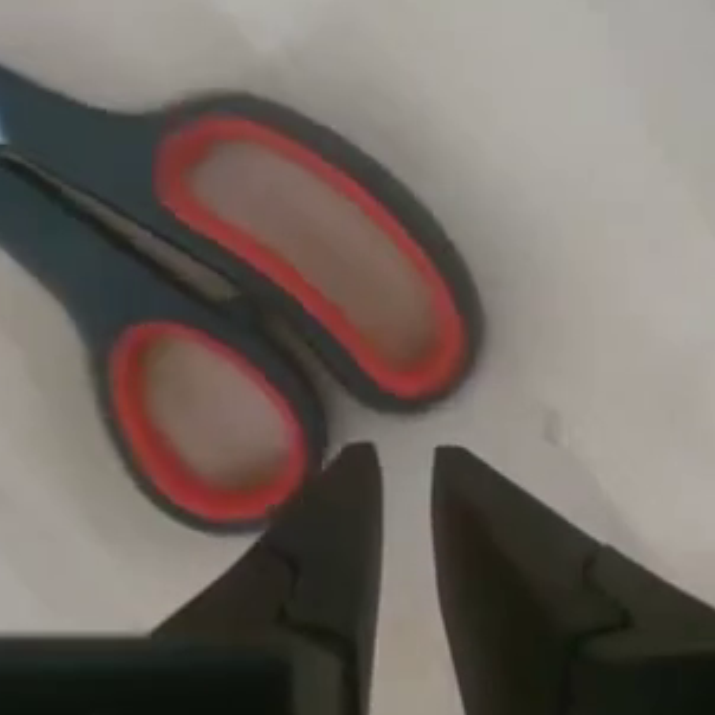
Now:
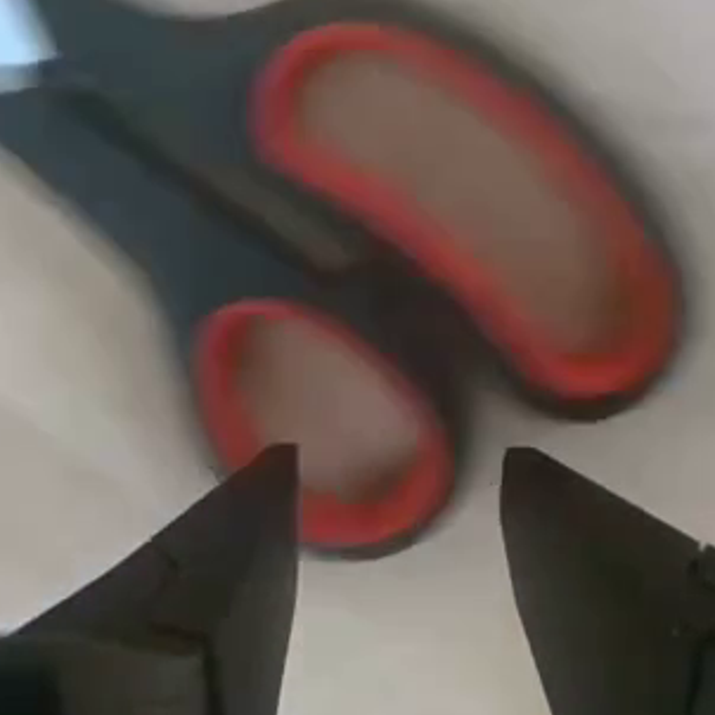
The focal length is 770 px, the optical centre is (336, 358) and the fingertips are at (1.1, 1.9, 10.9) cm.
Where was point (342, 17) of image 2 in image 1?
[225, 115]
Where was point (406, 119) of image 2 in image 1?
[266, 195]
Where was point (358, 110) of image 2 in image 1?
[236, 182]
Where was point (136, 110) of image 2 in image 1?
[65, 179]
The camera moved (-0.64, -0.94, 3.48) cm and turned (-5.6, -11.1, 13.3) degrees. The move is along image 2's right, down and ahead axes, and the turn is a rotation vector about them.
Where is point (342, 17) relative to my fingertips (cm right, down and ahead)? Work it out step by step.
In image 1: (225, 115)
Lens distortion: small
Without the rotation = (225, 115) rotated by (5.6, 11.1, -13.3) degrees = (310, 50)
Parallax in y = 50 - 17 = 33 px
Pixels from centre = 50 - 358 = -308 px
Depth = (focal length · move down - pixels from centre · move ahead) / parallax = (770 · (-0.94) - (-308) · 3.48) / 33 = (-723.8 - (-1071.84)) / 33 = 348.04 / 33 = 10.5 cm
Right of the camera = (x - centre x) · depth / focal length = (342 - 336) · 10.5 / 770 = 0.1 cm
Down from the camera = (y - centre y) · depth / focal length = (17 - 358) · 10.5 / 770 = -4.7 cm
From the fingertips = (right, down, depth) - fingertips = (0.1, -4.7, 10.5) - (1.1, 1.9, 10.9) = (-1.0, -6.6, -0.4) cm
Between the fingers? no
